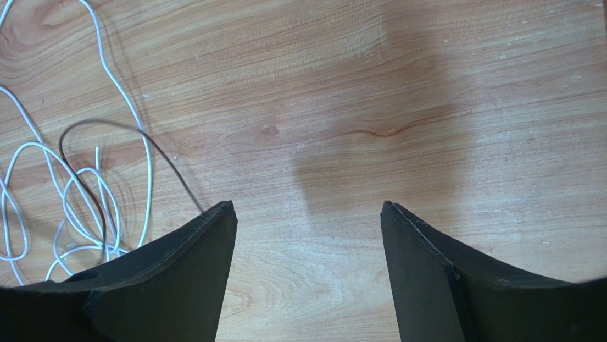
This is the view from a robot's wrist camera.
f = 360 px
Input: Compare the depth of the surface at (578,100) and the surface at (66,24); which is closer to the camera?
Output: The surface at (578,100).
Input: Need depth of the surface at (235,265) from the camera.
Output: 21.0 cm.
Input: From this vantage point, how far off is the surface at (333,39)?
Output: 16.9 cm.
